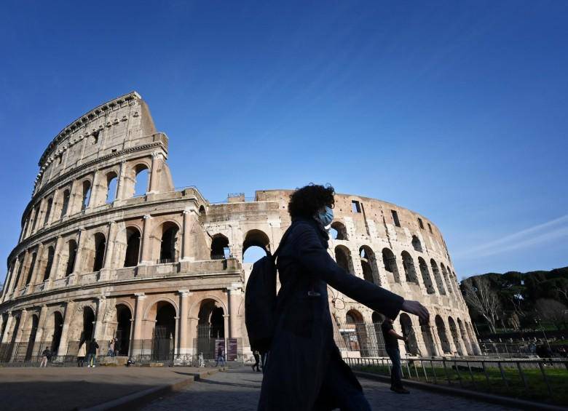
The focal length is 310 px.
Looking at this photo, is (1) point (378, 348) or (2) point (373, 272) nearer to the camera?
(1) point (378, 348)

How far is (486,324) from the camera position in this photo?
41.6m

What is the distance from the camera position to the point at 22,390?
469 cm

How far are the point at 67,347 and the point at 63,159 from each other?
16759 millimetres

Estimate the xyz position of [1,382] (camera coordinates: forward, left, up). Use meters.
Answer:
(5.97, 5.49, -3.44)

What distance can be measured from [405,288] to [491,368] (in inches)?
667

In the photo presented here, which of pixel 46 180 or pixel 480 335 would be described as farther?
pixel 480 335

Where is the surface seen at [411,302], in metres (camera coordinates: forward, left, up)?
(1.55, -0.64, -0.49)

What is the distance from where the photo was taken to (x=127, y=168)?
21.2 m

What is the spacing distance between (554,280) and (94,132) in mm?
54626

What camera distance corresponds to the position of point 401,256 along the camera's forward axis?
2573 cm

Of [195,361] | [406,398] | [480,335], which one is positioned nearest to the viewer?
[406,398]

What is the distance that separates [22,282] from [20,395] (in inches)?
977

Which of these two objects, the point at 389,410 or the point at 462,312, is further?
the point at 462,312

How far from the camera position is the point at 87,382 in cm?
598

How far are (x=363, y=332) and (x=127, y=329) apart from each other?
583 inches

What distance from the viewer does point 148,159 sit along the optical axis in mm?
20938

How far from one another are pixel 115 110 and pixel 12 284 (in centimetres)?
1611

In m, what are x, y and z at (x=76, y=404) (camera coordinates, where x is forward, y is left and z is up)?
(3.54, 2.39, -2.30)

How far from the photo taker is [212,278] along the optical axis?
16.7 m

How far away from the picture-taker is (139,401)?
4.42m

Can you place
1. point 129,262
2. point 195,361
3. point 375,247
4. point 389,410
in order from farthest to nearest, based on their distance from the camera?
point 375,247
point 129,262
point 195,361
point 389,410

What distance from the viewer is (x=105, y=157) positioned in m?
22.0
